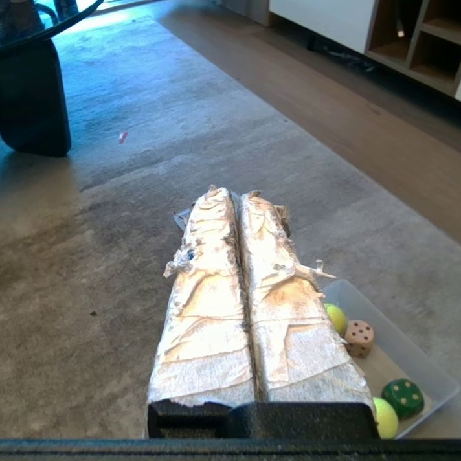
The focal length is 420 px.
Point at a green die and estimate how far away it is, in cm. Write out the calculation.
Position in the image: (403, 397)
Opposite edges: (392, 407), (418, 386)
Size in pixels = √((418 − 392)² + (407 − 386)²) = 33 px
Physical size ≈ 5.5 cm
Depth = focal length × physical size / size in pixels = 420 × 5.5 / 33 = 70.0 cm
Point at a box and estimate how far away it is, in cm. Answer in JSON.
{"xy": [436, 377], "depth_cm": 68.5}
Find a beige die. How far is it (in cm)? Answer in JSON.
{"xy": [358, 338], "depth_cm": 74.3}
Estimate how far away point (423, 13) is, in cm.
121.4
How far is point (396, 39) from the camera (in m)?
1.46
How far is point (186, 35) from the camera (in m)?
1.98
